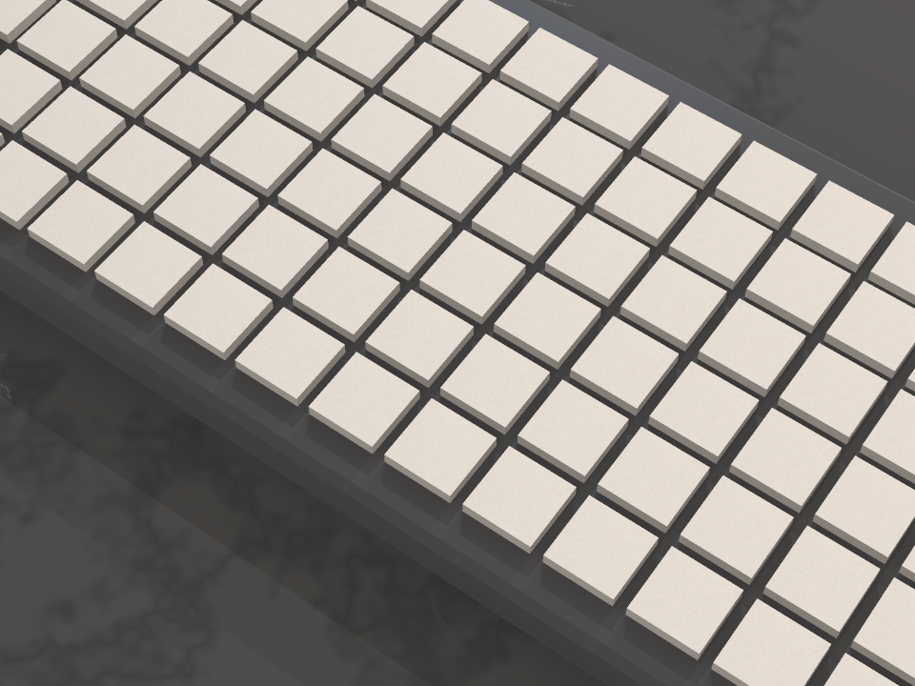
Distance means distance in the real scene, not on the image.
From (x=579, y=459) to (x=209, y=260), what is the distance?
92 mm

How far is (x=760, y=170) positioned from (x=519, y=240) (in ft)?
0.18

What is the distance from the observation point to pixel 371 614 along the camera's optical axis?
37.4 centimetres

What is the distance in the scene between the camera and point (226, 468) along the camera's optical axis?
15.43 inches

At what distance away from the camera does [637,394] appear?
382 millimetres

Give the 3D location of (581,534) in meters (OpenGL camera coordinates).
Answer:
(0.024, -0.037, -0.365)

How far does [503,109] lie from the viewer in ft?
1.39

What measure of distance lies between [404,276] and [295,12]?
3.04 inches

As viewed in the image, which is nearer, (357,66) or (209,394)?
(209,394)

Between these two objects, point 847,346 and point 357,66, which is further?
point 357,66

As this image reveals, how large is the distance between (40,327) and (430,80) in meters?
0.10

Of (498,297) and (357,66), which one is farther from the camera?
(357,66)

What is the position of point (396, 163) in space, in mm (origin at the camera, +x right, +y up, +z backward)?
(-13, 39, -414)

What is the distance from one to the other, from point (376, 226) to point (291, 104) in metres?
0.04

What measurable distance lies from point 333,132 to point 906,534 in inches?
6.01

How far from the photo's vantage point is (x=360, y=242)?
15.83 inches

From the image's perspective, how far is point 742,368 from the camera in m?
0.39

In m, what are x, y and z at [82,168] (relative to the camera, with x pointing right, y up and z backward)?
(-0.082, 0.038, -0.416)

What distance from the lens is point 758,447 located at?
37.6cm

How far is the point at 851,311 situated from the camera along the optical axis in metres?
0.39

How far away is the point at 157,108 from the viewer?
422mm
